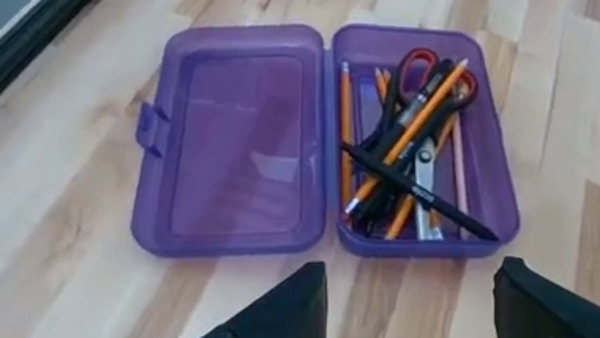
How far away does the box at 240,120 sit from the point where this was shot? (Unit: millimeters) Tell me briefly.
Measured from the camera, the box at 240,120 is 434mm away.
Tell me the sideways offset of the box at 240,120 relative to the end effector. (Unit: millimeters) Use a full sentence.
The side offset from the fingertips to the box at 240,120 works out to 120mm to the left.
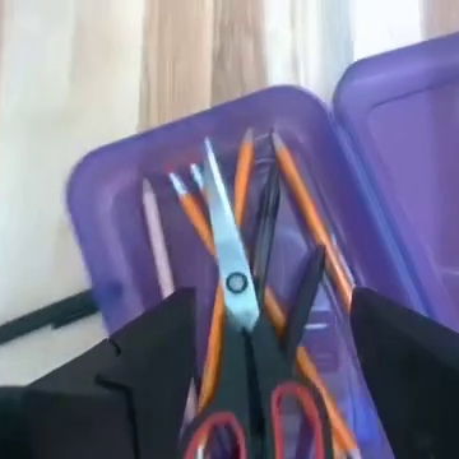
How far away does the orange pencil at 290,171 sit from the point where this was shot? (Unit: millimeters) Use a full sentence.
Measured from the camera, the orange pencil at 290,171 is 231mm away.
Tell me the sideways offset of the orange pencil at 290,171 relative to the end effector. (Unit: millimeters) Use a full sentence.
The side offset from the fingertips to the orange pencil at 290,171 works out to 20mm to the right.
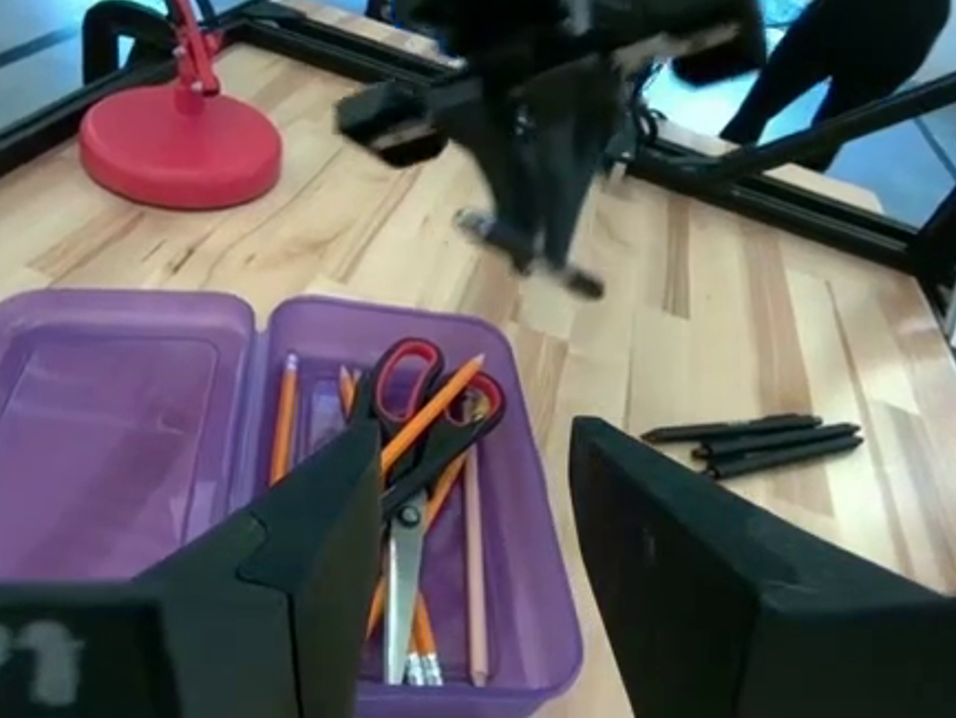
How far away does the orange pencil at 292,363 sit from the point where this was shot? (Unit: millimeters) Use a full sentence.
Measured from the camera, the orange pencil at 292,363 is 407mm away.
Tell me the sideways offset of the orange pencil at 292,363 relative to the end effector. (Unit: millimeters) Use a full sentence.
The side offset from the fingertips to the orange pencil at 292,363 works out to 82mm to the left.
